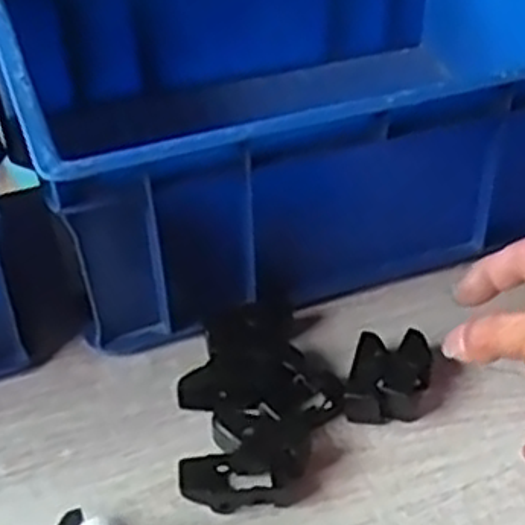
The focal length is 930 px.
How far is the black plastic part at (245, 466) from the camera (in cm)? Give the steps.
Edges: (177, 479), (309, 459)
Real span ≈ 6.3 cm
Apparent span = √((309 − 177)² + (479 − 459)²) = 134 px
Depth = focal length × real span ÷ apparent span = 930 × 6.3 ÷ 134 = 43.7 cm
